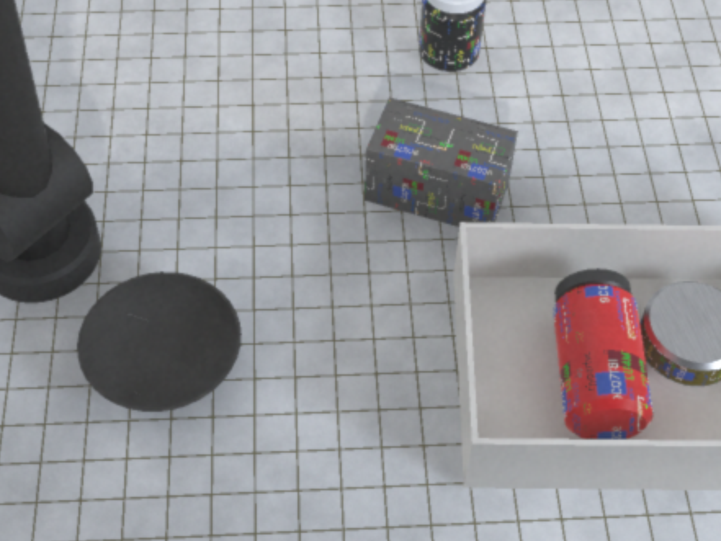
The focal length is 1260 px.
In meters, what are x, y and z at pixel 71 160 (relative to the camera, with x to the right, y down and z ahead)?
(-0.232, -0.088, 1.005)

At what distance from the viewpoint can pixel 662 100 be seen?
1.211 meters

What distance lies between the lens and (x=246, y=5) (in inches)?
50.24

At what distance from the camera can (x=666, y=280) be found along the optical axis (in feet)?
3.570

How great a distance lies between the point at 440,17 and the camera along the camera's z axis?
1.164 metres

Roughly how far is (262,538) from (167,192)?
34.5 cm

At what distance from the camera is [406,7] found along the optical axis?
1278 millimetres

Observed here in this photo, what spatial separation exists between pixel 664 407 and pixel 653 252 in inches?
5.18

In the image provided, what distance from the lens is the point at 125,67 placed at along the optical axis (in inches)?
48.21

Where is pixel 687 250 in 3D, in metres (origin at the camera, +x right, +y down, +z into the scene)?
(0.274, -0.017, 1.054)

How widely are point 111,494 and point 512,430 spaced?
316 mm

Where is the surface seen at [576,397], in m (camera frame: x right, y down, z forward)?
(0.164, 0.097, 0.961)

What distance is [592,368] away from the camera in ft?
3.161

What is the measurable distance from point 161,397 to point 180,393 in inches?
0.63

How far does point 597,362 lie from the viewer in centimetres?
96.5

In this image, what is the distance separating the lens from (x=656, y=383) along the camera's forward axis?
1031 mm
